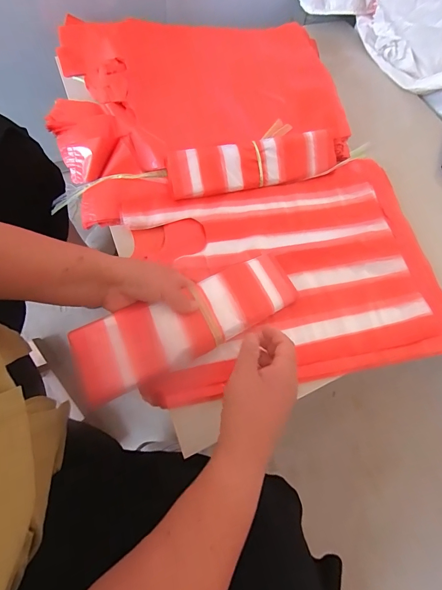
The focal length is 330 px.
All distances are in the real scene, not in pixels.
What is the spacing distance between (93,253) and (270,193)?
326 mm

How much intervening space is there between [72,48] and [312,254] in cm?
61.7

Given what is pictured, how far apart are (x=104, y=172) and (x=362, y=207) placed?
45.8 cm

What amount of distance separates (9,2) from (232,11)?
20.37 inches

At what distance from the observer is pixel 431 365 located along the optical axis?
3.028ft

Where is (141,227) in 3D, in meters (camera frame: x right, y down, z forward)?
(-0.127, -0.115, 0.515)

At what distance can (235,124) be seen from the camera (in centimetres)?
56.4

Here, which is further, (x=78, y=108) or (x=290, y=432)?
(x=290, y=432)

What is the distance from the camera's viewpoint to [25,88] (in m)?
0.72

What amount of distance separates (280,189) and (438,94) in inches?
20.30

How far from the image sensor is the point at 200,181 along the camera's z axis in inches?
20.38

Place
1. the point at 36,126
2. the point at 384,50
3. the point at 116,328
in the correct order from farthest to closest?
the point at 36,126 > the point at 384,50 > the point at 116,328

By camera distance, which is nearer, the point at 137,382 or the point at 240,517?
the point at 240,517

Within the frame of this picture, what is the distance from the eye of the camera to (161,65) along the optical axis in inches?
21.83

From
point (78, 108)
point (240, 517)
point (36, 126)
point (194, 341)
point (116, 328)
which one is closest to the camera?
point (240, 517)

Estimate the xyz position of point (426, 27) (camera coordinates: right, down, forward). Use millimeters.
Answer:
(450, -587, 618)

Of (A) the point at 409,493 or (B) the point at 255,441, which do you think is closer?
(B) the point at 255,441

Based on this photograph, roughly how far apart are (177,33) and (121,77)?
174 mm

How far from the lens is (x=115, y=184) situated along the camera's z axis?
0.52 metres

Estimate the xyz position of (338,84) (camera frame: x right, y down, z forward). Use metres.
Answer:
(0.327, -0.592, 0.817)

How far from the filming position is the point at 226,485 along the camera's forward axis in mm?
348

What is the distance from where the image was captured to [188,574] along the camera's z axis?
12.74 inches

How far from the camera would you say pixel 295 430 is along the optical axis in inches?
34.47
